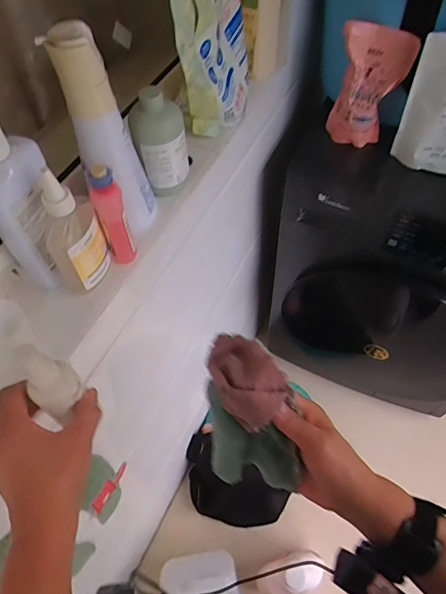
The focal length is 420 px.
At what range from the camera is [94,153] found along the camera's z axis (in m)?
0.481

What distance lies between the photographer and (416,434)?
1829mm

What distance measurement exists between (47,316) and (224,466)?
278 mm

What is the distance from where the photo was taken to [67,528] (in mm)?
309

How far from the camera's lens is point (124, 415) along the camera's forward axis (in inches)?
43.81

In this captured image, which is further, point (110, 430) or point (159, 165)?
point (110, 430)

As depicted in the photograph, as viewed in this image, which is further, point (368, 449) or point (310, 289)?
point (368, 449)

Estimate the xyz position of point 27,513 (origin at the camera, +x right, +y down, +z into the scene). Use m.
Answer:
(-0.142, 0.158, 0.307)

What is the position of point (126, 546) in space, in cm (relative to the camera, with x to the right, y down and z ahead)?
(-25.4, 65.7, 110.8)

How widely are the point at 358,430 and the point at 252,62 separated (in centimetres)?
178.8

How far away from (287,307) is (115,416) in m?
0.593

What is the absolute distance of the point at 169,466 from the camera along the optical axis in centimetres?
117.9

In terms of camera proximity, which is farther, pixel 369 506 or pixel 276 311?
pixel 276 311

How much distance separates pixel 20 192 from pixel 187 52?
27.9 centimetres

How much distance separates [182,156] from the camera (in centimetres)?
57.2

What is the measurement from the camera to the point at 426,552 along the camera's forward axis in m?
0.348

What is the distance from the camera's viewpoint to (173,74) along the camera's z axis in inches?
23.93

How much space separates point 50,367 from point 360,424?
1941 mm

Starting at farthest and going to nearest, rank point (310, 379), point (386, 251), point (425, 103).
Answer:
point (310, 379) → point (386, 251) → point (425, 103)

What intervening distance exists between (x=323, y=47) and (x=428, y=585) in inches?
34.91

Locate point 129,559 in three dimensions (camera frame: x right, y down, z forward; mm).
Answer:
(-247, 696, 1115)

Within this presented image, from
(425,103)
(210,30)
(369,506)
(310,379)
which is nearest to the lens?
(369,506)

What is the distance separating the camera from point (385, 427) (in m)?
1.926
